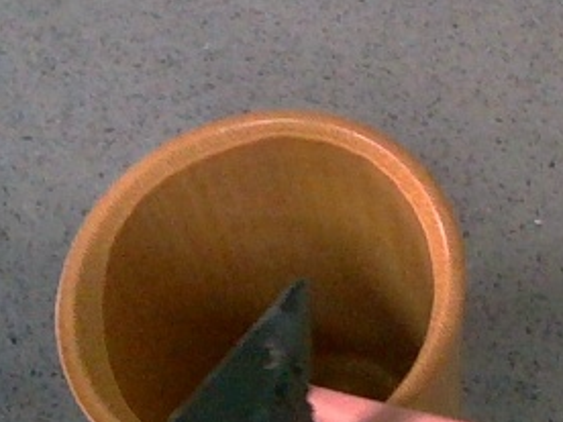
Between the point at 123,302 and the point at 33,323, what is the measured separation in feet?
0.482

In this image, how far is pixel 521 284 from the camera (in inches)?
11.74

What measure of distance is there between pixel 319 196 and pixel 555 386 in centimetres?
12.8

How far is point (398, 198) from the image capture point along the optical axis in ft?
0.586

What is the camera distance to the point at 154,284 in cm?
19.7

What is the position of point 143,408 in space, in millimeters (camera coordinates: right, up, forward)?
(-27, -40, 176)

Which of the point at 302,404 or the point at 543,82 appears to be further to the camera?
the point at 543,82

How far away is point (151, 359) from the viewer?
0.197m

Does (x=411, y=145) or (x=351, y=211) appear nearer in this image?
(x=351, y=211)

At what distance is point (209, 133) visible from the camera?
0.618 ft

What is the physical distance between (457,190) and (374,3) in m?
0.119

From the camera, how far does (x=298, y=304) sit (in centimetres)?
9.7

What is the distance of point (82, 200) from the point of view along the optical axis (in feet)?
1.142

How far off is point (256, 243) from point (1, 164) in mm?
189

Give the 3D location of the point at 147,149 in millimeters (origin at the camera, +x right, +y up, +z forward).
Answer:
(-56, 27, 358)

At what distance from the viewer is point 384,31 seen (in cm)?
38.0

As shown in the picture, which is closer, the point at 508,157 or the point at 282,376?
the point at 282,376

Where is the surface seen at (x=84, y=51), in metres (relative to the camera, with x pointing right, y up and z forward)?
(-0.094, 0.077, 0.399)

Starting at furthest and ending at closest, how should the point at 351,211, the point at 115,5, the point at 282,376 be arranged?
the point at 115,5 → the point at 351,211 → the point at 282,376

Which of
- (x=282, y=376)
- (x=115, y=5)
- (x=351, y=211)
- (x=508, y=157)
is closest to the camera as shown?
(x=282, y=376)

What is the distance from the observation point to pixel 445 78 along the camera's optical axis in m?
0.359

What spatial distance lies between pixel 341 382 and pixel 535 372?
0.067 meters

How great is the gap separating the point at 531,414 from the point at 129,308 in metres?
0.150
